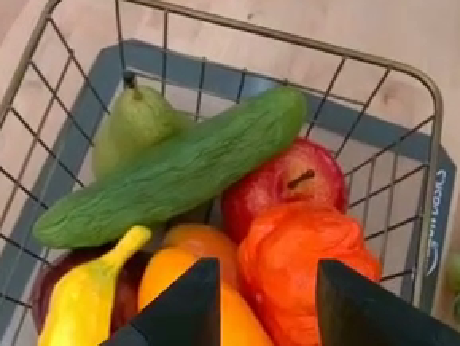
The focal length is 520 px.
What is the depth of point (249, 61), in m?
0.42
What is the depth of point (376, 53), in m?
0.43
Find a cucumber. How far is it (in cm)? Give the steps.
Pixel: (182, 171)
Endpoints: (41, 243), (305, 111)
Span in the image = √((305 − 41)² + (243 − 111)²) = 295 px
Physical span ≈ 16.0 cm
Distance = focal length × physical span ÷ span in the image = 520 × 16.0 ÷ 295 = 28.2 cm
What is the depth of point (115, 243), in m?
0.28
